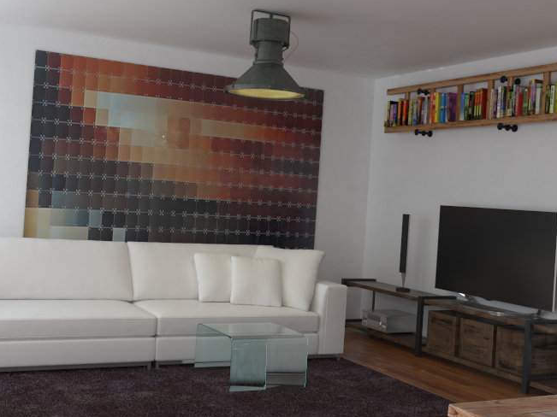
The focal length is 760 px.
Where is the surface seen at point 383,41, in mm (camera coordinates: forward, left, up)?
(5879, -812, 1295)

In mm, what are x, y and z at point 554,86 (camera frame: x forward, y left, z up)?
(5526, -1976, 878)

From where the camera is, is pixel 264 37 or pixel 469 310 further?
pixel 469 310

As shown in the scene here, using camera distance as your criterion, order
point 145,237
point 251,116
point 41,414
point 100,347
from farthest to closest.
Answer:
point 251,116
point 145,237
point 100,347
point 41,414

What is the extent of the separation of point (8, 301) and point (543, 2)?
395 centimetres

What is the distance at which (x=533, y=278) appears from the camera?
5.58 m

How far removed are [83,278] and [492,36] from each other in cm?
344

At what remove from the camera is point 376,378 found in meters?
5.42

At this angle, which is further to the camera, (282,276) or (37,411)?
(282,276)

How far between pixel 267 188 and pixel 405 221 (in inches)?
52.1

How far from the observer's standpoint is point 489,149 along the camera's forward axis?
20.6 feet

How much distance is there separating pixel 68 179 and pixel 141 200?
66cm

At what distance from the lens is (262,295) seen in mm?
5789

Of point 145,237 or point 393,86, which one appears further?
point 393,86

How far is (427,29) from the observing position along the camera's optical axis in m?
5.40

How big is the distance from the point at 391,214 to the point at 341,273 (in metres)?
0.78

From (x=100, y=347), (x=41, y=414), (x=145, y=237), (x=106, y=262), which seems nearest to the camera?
(x=41, y=414)

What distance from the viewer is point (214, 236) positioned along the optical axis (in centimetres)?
691

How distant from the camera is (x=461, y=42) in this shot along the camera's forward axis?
5.76 meters

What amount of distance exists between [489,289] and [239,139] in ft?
8.43

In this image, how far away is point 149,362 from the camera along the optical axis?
5173mm

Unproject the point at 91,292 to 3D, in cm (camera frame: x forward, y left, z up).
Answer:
(548, 136, -61)

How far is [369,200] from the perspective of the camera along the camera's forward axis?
7.70 m
